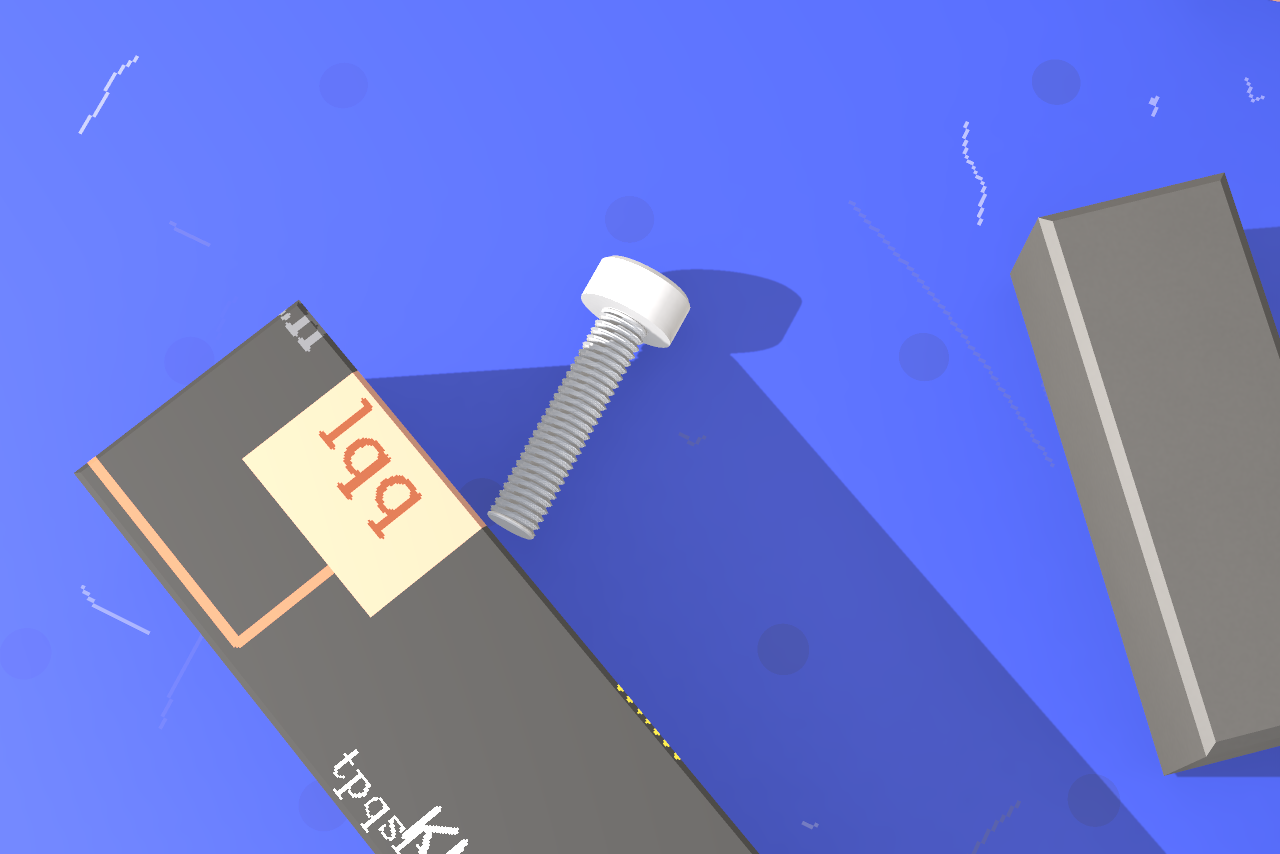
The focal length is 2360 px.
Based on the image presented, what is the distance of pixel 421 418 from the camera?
0.356 meters

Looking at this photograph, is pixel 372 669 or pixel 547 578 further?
pixel 547 578

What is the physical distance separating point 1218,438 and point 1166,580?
22 millimetres

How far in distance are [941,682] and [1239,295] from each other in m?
0.071

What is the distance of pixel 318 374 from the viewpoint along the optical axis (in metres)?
0.314

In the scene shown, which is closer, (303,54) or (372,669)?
(372,669)

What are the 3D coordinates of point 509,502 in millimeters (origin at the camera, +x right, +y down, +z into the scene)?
(-19, 11, 342)

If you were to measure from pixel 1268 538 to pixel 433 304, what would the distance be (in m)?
0.128

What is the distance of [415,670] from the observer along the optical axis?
30.4 centimetres

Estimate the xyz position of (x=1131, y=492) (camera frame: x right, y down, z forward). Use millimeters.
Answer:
(68, 9, 325)

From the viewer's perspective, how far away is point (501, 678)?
0.304 m

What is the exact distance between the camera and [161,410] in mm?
313

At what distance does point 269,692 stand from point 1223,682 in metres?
0.127

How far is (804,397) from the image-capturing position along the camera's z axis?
35.7cm

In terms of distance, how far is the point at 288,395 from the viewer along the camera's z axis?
31.3 cm

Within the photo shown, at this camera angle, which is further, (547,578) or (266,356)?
(547,578)

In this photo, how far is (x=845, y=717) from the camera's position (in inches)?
13.60
